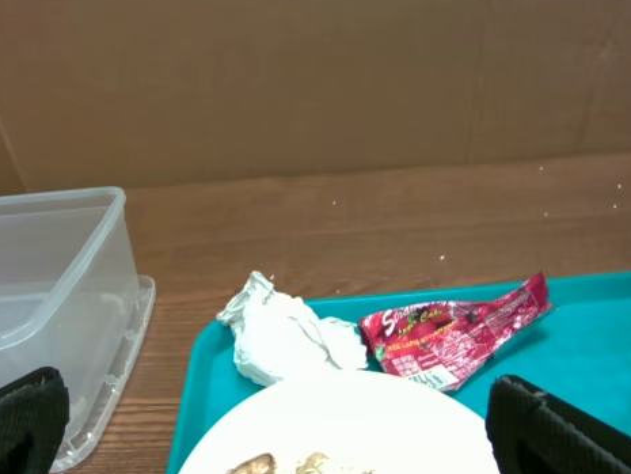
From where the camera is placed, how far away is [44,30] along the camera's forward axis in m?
0.519

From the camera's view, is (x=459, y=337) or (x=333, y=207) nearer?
(x=459, y=337)

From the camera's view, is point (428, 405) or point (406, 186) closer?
point (428, 405)

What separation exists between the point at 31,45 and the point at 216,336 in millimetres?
472

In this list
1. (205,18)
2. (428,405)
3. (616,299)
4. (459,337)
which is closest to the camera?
(428,405)

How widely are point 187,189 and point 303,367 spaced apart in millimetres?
391

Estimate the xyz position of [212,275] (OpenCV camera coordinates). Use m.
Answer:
(-0.101, 0.037, 0.424)

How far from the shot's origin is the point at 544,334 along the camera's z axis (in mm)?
332

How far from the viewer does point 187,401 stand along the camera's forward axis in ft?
0.902

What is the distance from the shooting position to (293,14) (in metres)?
0.516

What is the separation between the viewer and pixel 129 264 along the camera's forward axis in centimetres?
36.3

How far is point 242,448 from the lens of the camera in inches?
9.65

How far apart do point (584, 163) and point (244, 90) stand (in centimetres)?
44.4

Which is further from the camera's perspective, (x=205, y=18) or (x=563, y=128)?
(x=563, y=128)

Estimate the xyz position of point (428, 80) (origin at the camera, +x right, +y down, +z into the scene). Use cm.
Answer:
(13.8, -19.4, 55.8)

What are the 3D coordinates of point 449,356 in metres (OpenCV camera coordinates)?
(0.089, 0.080, 0.303)

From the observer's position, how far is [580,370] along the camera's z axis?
0.995 ft

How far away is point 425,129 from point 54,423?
1.868 feet

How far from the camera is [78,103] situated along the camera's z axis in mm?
567

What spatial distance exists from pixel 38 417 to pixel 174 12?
54.1 centimetres

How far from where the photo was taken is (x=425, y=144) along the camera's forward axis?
60.1 cm

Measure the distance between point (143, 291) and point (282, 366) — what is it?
0.576ft

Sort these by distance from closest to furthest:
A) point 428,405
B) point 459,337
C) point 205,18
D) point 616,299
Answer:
point 428,405 < point 459,337 < point 616,299 < point 205,18
